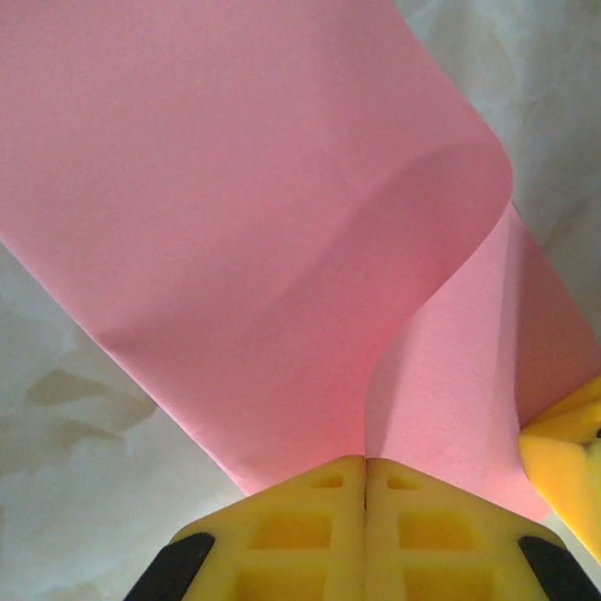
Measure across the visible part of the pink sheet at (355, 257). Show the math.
Physical span ~ 12.3 cm
Opposite edges: (19, 257), (541, 257)
Apparent span = 541 - 19 = 522 px
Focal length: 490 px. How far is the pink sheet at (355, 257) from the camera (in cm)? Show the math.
Distance from the camera = focal length * physical span / apparent span = 490 * 12.3 / 522 = 11.5 cm
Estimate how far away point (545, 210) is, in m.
0.13
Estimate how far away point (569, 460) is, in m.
0.11
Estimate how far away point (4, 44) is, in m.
0.09
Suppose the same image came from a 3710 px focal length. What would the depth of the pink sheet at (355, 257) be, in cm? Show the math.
Distance from the camera = focal length * physical span / apparent span = 3710 * 12.3 / 522 = 87.4 cm
